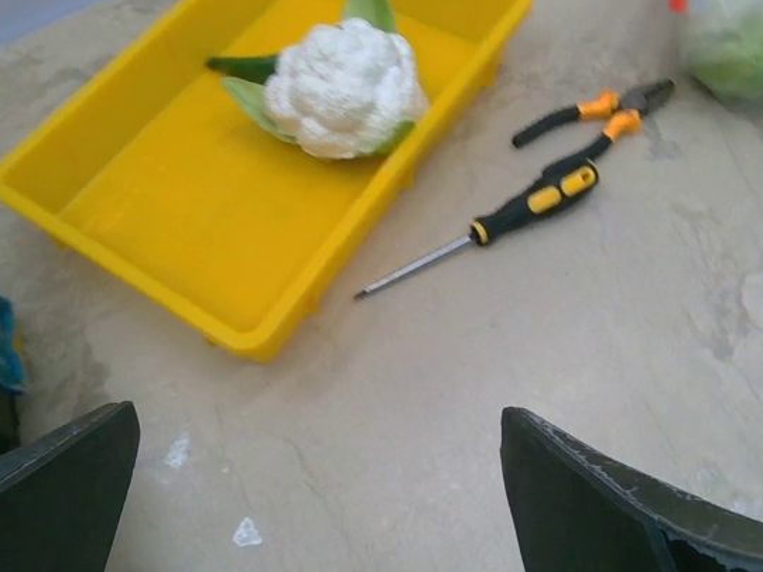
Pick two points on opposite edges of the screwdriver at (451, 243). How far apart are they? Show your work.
Physical size ~ 18.2 cm
Edges: (370, 284), (596, 171)
Apparent size = sqrt((596 - 370)**2 + (284 - 171)**2) = 253 px
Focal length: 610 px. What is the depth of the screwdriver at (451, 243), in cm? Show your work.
Depth = focal length * physical size / apparent size = 610 * 18.2 / 253 = 43.9 cm
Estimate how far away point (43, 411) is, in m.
0.409
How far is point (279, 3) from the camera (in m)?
0.574
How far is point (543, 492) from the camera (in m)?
0.114
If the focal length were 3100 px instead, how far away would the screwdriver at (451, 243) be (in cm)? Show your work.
Depth = focal length * physical size / apparent size = 3100 * 18.2 / 253 = 223.0 cm
